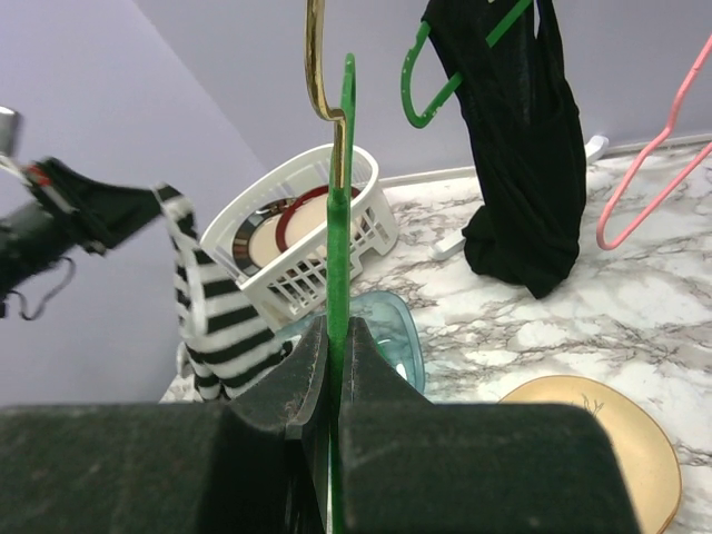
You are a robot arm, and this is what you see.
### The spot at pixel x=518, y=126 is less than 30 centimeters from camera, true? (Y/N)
N

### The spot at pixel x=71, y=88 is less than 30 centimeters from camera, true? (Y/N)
N

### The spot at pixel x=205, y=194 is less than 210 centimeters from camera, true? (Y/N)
Y

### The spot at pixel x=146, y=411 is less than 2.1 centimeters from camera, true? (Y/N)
N

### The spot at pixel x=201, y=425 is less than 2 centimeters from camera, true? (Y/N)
N

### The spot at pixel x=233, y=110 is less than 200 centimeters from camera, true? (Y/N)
Y

